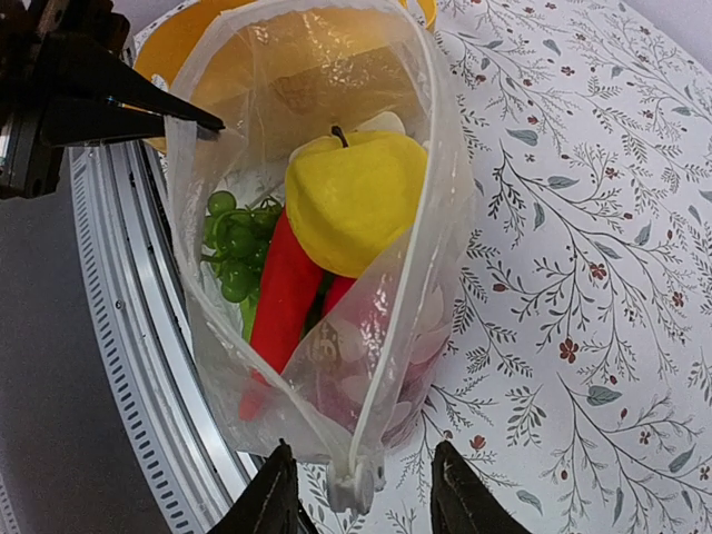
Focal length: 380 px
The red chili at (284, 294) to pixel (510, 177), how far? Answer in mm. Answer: roughly 245 mm
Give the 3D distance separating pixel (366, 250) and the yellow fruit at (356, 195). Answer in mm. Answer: roughly 24 mm
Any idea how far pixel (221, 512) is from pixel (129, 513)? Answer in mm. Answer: roughly 124 mm
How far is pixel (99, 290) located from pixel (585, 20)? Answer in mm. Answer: roughly 716 mm
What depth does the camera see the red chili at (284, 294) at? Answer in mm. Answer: roughly 189 mm
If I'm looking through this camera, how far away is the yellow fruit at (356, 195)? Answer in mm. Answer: roughly 156 mm
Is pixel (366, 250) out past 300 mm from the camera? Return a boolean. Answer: false
